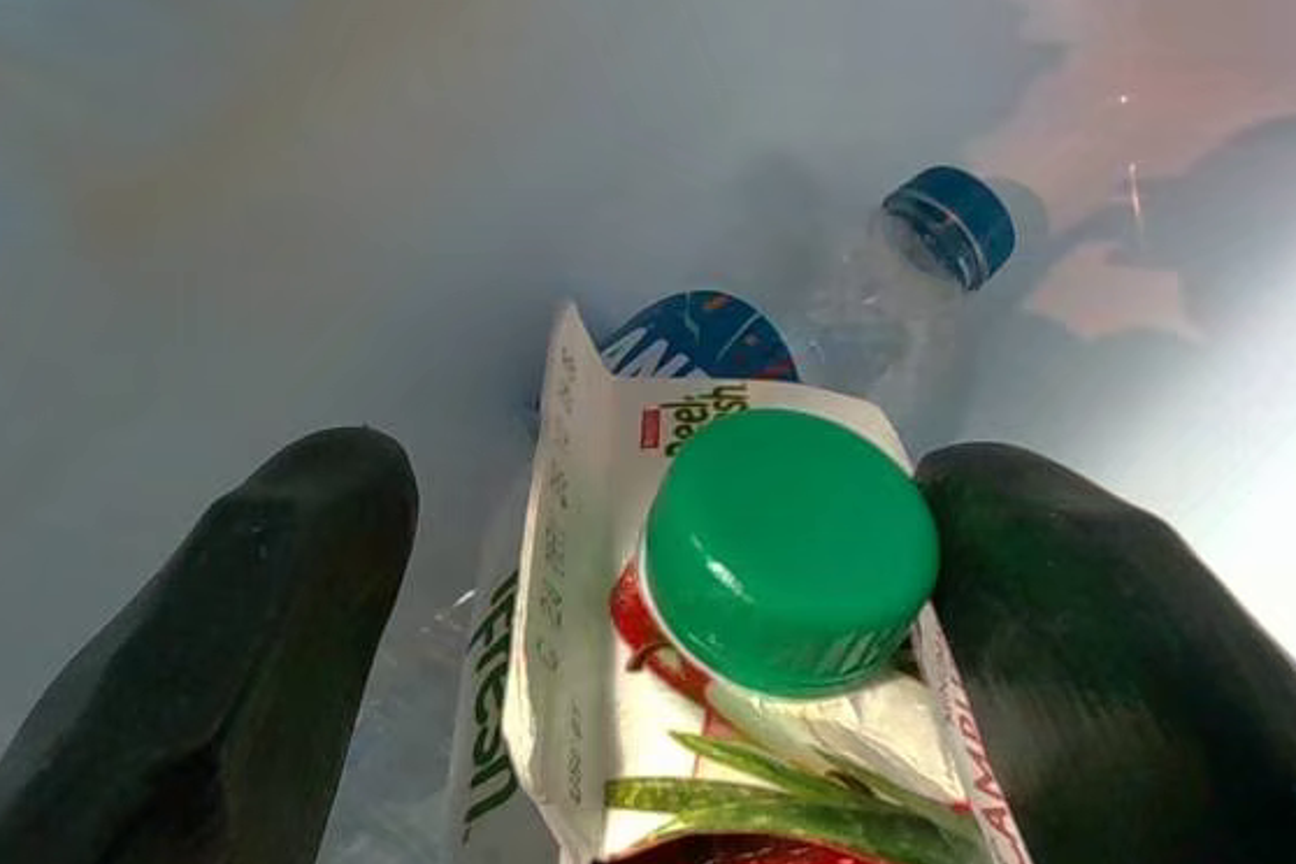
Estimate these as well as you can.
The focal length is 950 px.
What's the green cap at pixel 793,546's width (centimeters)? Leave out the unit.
2.5

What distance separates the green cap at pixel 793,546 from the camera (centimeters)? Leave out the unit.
8.4

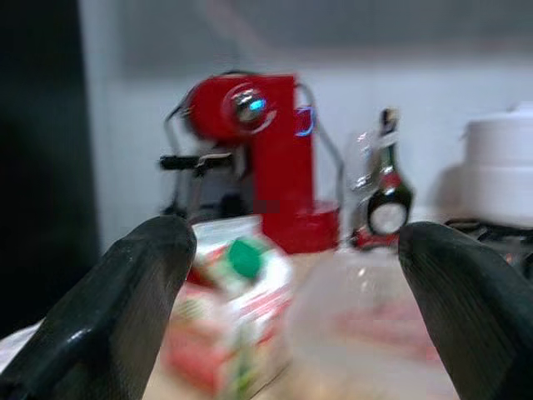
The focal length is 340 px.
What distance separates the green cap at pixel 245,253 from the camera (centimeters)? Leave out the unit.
22.0

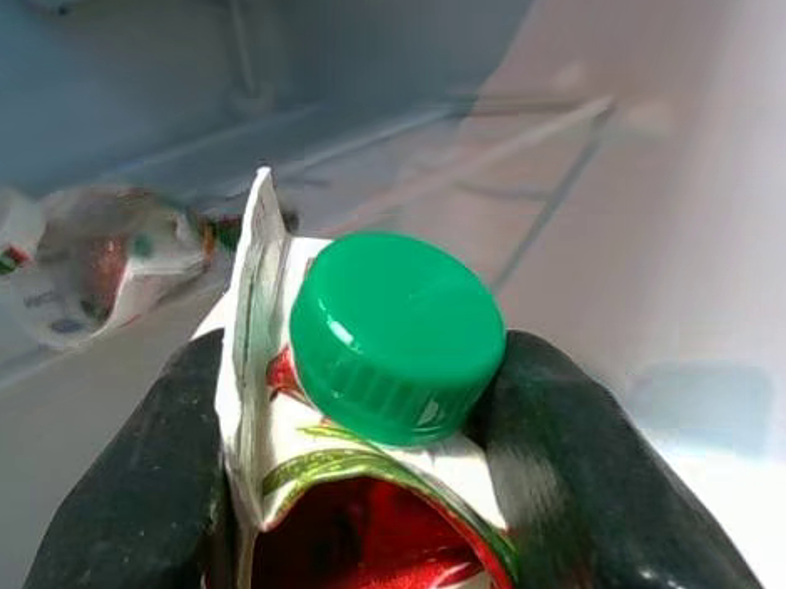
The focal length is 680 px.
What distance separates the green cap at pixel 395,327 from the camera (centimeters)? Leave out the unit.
7.6

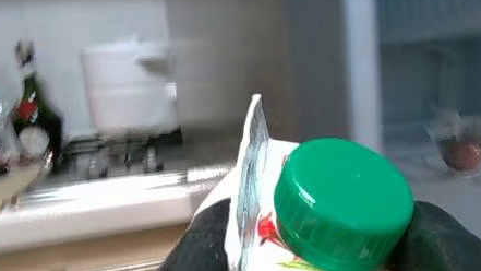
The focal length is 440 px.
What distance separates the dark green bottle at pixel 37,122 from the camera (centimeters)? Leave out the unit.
91.3

